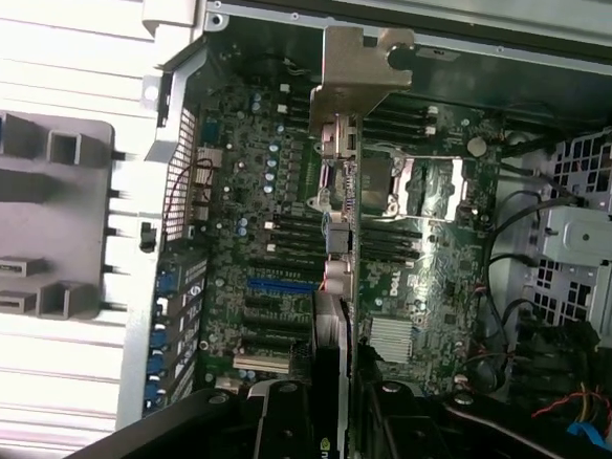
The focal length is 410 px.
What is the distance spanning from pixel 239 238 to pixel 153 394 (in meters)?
0.167

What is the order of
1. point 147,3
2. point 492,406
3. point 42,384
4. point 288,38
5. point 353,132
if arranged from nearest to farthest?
1. point 492,406
2. point 353,132
3. point 147,3
4. point 288,38
5. point 42,384

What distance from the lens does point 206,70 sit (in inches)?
11.80

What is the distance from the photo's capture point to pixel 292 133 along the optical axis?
41.5 centimetres

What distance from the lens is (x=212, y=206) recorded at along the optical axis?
413 mm

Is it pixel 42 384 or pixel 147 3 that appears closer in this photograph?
pixel 147 3

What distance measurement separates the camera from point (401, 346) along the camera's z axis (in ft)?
1.394

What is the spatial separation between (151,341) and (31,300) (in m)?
0.225

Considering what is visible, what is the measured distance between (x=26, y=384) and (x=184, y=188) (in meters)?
0.291

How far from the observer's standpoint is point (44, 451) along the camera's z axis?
0.446m

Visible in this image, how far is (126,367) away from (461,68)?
12.65 inches

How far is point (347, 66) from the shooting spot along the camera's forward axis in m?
0.114

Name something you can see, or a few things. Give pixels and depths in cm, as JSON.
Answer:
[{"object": "CPU socket", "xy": [423, 191], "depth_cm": 41.1}, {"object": "bent silvery metal bracket", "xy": [359, 74], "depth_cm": 11.4}, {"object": "gpu", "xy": [332, 321], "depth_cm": 14.3}, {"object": "perforated grey metal cage", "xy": [597, 226], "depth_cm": 34.8}, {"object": "green motherboard", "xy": [262, 184], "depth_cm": 41.7}, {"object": "finned silver heat sink", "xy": [390, 343], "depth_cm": 42.4}]

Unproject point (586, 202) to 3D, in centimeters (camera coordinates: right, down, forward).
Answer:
(26.2, -2.5, 37.7)

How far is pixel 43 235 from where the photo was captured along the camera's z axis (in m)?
0.429

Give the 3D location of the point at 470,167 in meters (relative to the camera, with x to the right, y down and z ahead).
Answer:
(0.169, -0.064, 0.422)

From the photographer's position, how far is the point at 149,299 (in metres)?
0.270

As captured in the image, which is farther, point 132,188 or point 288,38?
point 132,188
